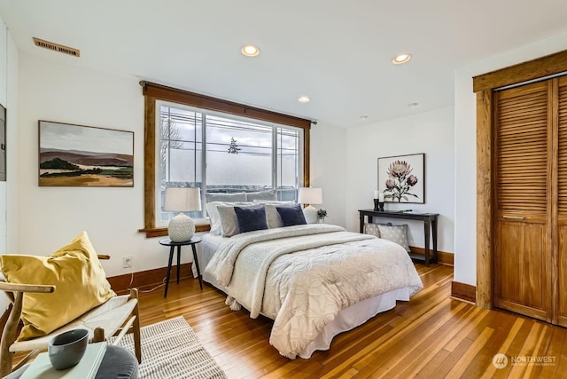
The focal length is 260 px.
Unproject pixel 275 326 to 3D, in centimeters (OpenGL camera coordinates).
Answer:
(-6, -95, -184)

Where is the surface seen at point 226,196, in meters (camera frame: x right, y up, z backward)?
(-0.79, -0.10, -3.66)

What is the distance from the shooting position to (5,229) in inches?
84.0

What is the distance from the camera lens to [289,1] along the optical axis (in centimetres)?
180

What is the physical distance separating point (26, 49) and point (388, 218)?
521cm

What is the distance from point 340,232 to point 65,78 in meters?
3.36

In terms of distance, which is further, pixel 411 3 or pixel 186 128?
pixel 186 128

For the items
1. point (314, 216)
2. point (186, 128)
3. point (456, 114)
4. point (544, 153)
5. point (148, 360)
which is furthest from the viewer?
point (314, 216)

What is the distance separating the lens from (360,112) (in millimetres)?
4352

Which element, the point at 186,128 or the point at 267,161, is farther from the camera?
the point at 267,161

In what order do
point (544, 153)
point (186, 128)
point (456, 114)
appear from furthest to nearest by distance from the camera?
1. point (186, 128)
2. point (456, 114)
3. point (544, 153)

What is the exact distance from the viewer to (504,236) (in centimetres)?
252

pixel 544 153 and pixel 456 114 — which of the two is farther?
pixel 456 114

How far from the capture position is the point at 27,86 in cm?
251

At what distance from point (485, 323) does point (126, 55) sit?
4067 millimetres

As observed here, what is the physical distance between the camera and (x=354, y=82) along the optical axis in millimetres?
3176

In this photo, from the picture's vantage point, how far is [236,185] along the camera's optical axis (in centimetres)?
403

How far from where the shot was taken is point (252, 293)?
87.3 inches

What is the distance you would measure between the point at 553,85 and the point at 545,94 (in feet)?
0.26

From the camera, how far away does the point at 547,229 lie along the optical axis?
2277 mm

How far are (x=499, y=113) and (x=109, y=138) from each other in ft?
13.2

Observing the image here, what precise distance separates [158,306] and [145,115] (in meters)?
2.14

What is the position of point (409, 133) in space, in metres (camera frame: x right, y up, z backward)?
(2.16, 0.95, -4.51)
